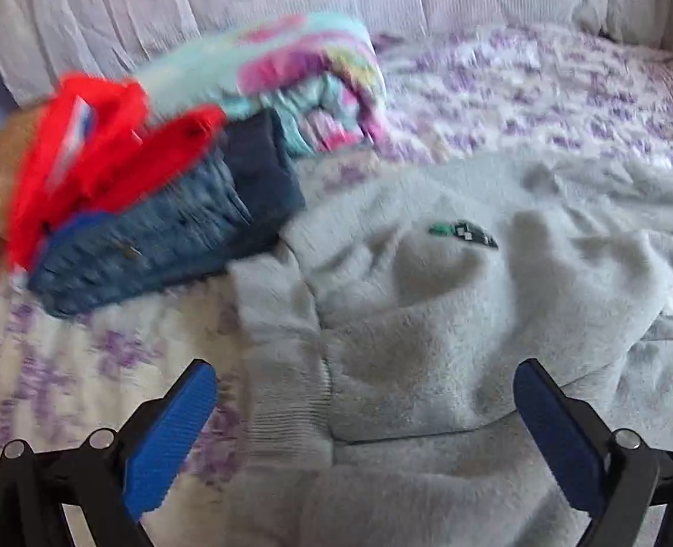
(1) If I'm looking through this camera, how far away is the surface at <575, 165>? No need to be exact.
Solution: The surface at <575, 165> sits about 13 inches away.
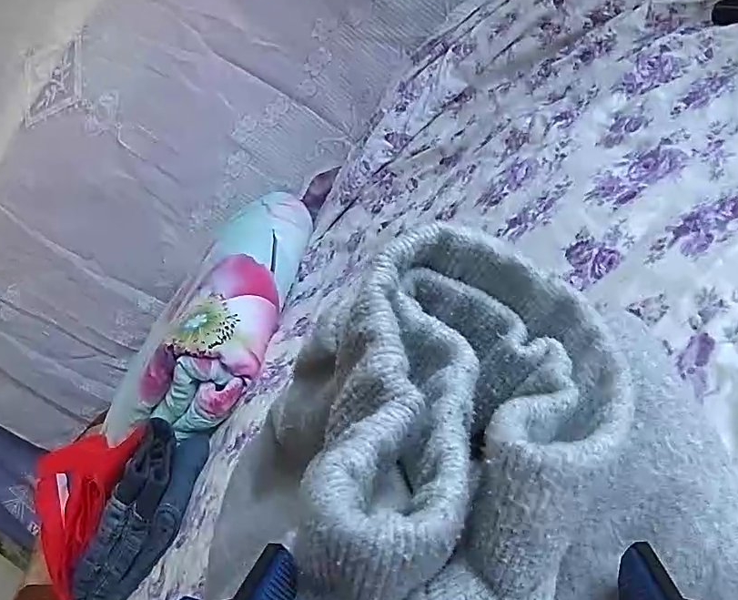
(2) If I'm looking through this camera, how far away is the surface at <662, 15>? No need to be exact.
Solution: The surface at <662, 15> sits about 20 inches away.
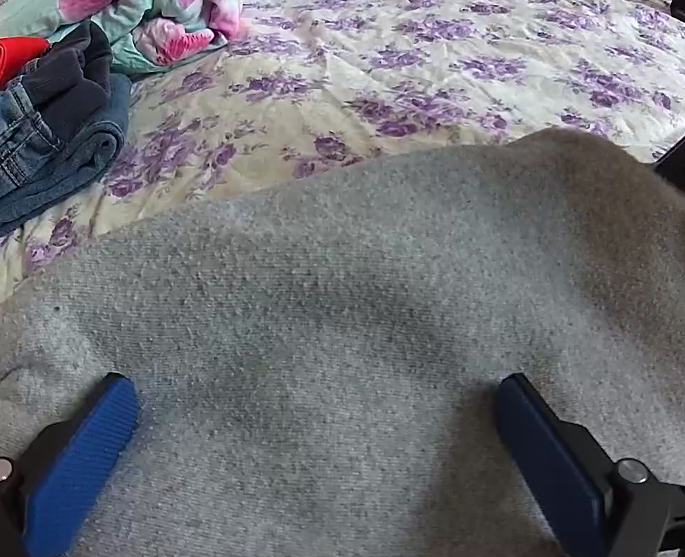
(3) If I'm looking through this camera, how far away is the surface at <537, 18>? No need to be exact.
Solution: The surface at <537, 18> sits about 14 inches away.
